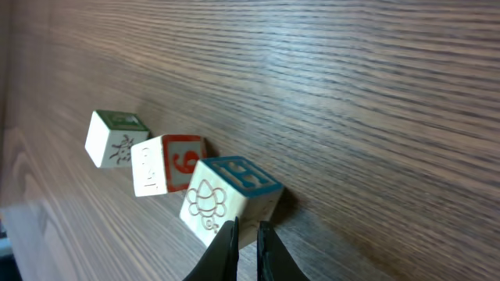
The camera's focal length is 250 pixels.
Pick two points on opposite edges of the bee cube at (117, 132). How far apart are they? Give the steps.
Physical span ≈ 4.1 cm
Edge pixels: (114, 167), (120, 111)
Apparent span = √((120 − 114)² + (167 − 111)²) = 56 px
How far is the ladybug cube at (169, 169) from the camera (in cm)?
12.9
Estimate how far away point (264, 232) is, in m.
0.080
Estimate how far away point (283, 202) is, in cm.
11.6
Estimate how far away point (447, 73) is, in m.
0.080
